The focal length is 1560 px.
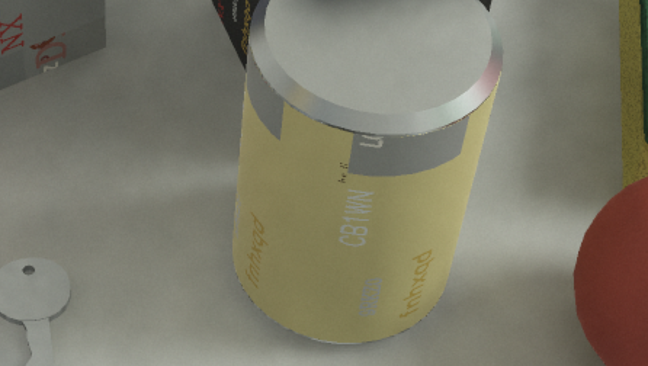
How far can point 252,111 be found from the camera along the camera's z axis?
0.456m

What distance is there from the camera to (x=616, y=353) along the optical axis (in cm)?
47.9

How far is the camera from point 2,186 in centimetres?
54.0

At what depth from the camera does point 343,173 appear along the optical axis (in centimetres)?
44.2

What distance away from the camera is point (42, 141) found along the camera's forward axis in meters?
0.555

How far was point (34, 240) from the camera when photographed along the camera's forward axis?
1.726 feet

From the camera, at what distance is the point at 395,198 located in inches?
17.73

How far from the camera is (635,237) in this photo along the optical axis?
0.471 metres

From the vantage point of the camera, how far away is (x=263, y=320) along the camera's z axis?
514mm
